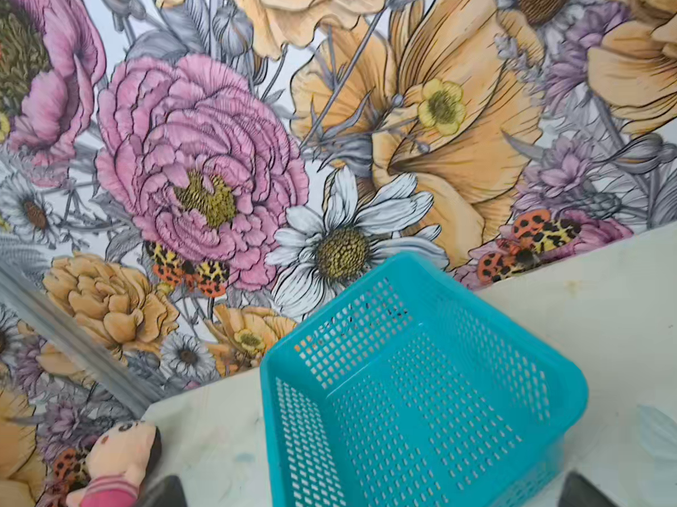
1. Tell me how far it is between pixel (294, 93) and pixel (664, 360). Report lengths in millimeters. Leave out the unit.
500
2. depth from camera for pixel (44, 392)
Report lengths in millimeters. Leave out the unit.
799
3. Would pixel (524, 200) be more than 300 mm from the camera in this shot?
yes
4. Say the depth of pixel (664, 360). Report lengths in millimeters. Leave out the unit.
333
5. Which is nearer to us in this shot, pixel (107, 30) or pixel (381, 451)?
pixel (381, 451)
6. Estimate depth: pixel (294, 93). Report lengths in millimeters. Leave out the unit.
515
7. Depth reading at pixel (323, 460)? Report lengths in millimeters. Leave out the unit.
433
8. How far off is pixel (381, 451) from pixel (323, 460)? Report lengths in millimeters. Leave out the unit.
68
